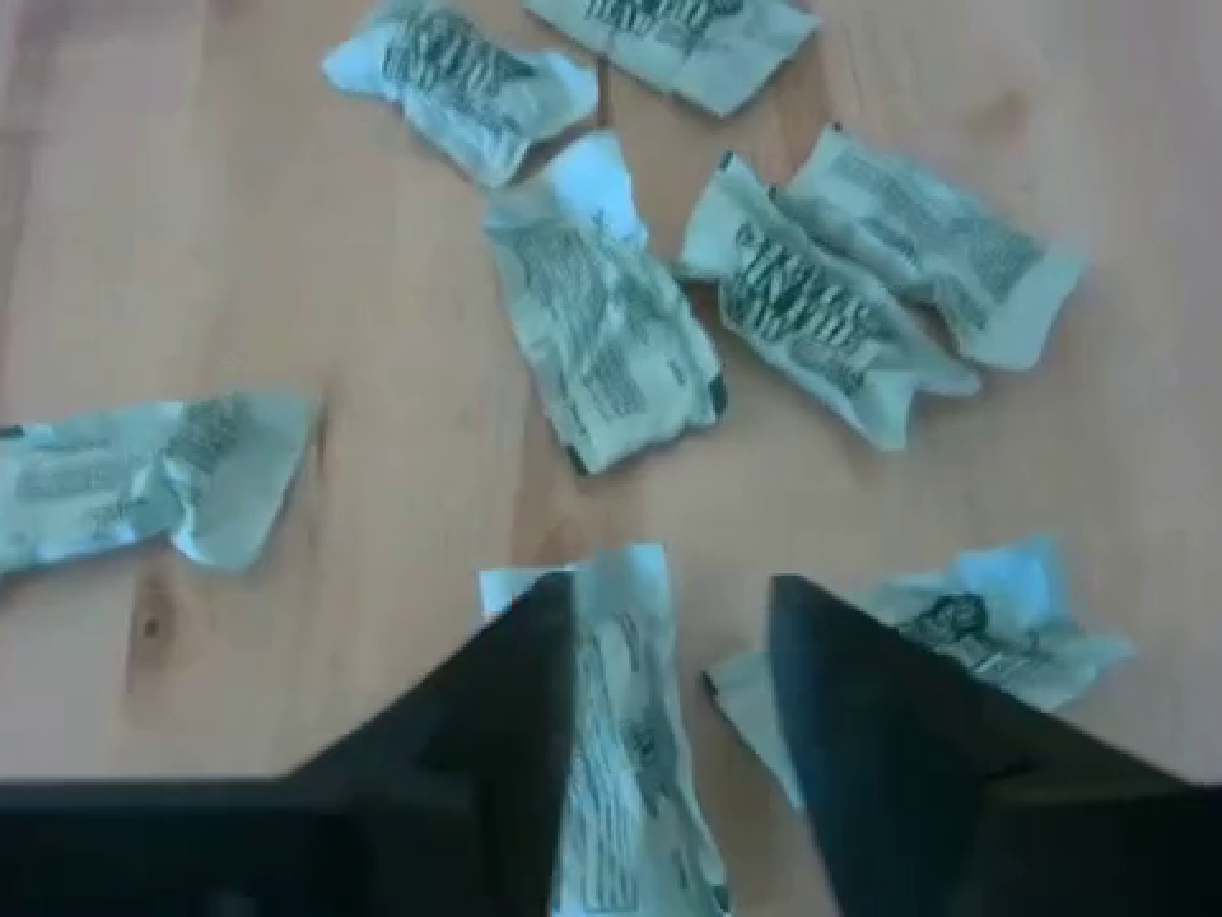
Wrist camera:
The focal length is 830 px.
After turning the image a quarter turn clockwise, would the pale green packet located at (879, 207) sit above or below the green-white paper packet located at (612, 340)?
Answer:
Below.
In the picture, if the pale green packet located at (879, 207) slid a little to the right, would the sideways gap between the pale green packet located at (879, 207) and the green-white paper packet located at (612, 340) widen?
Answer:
Yes.
